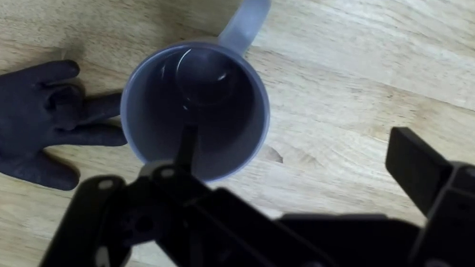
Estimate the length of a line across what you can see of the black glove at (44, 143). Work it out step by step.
True size: about 11.8 cm
Edge pixels: (35, 65), (50, 187)
Size in the image = sqrt((50 - 35)^2 + (187 - 65)^2) = 123 px
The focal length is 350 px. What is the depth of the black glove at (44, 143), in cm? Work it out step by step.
Distance = focal length * true size / size in the image = 350 * 11.8 / 123 = 33.6 cm
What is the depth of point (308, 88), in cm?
32.5
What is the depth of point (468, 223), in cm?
8.6
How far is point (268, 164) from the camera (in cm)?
34.6
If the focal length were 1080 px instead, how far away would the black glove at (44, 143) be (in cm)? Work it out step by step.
Distance = focal length * true size / size in the image = 1080 * 11.8 / 123 = 103.6 cm
